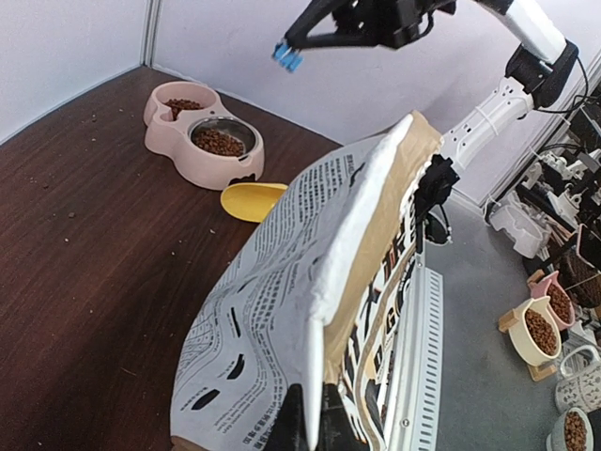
fingertips to the yellow scoop: 363 mm
jaw tips to the pink double bowl at pixel (x=211, y=171) forward along the gripper's pointing direction: 392 mm
lateral gap from the fingertips to the pink double bowl at pixel (x=211, y=171): Left 152 mm
